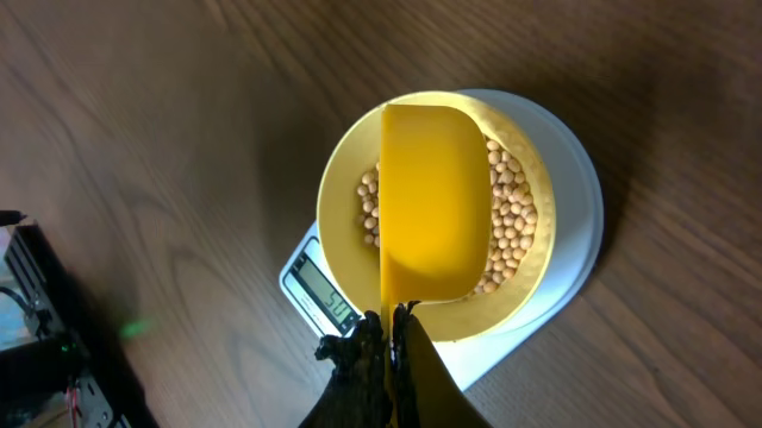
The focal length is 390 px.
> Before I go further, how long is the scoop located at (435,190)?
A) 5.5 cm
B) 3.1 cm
A) 5.5 cm
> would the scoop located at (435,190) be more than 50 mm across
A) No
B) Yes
A) No
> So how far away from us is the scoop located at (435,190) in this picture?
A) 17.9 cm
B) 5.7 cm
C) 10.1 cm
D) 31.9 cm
C) 10.1 cm
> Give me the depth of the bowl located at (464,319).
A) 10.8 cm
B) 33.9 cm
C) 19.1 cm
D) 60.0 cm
C) 19.1 cm
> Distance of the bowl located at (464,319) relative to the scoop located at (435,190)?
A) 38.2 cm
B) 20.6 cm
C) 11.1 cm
C) 11.1 cm
